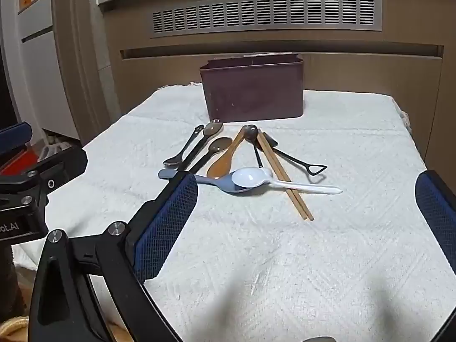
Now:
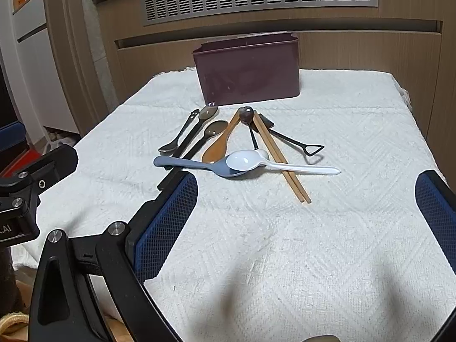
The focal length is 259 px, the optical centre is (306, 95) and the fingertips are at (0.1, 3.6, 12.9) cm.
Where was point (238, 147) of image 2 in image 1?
[243, 164]
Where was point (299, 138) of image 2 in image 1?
[302, 157]
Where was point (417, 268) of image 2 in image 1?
[415, 282]
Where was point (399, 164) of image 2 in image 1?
[398, 184]
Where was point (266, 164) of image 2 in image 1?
[270, 181]
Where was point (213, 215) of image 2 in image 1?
[217, 228]
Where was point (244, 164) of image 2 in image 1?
[249, 181]
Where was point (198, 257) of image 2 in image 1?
[202, 268]
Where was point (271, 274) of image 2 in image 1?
[275, 286]
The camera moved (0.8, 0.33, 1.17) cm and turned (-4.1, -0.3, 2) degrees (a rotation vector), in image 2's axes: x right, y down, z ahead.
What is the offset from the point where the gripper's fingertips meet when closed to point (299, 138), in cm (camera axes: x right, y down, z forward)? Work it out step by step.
In image 1: (302, 157)
Lens distortion: small
With the camera's turn undone = (302, 157) rotated by (4.1, 0.3, -2) degrees = (305, 138)
Disparity in x = 305 - 299 = 6 px, too small to triangulate
Depth ≈ 35.2 cm
Right of the camera = (x - centre x) · depth / focal length = (299 - 306) · 35.2 / 259 = -1.0 cm
Down from the camera = (y - centre y) · depth / focal length = (138 - 95) · 35.2 / 259 = 5.8 cm
Offset = (right, down, depth) - fingertips = (-1.0, 5.8, 35.2) - (0.1, 3.6, 12.9) = (-1.1, 2.2, 22.3) cm
Would closing now pinch that exact spot? no
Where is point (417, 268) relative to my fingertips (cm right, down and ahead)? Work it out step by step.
In image 1: (415, 282)
Lens distortion: too large to triangulate
Depth ≈ 16.4 cm
Right of the camera ≈ 9.2 cm
Down from the camera ≈ 14.3 cm
Offset = (right, down, depth) - fingertips = (9.2, 14.3, 16.4) - (0.1, 3.6, 12.9) = (9.1, 10.7, 3.5) cm
Would closing now pinch that exact spot? no
